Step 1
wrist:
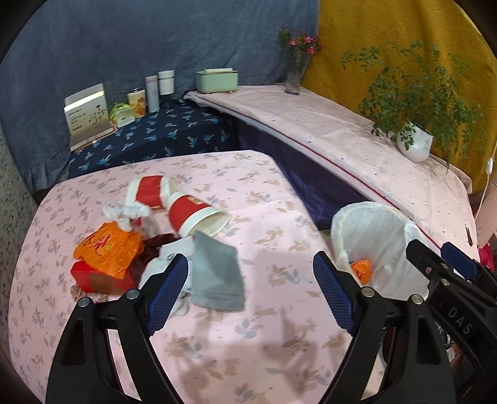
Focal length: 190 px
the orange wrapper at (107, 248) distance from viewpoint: 18.4 centimeters
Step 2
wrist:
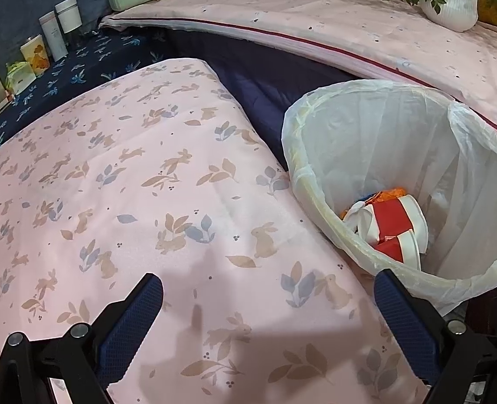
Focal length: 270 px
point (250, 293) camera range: 15.9 centimeters
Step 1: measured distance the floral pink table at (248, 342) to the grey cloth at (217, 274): 9.3 centimeters
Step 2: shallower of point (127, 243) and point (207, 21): point (127, 243)
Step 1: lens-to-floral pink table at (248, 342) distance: 18.0 centimeters
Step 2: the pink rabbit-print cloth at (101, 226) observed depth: 20.1 centimeters
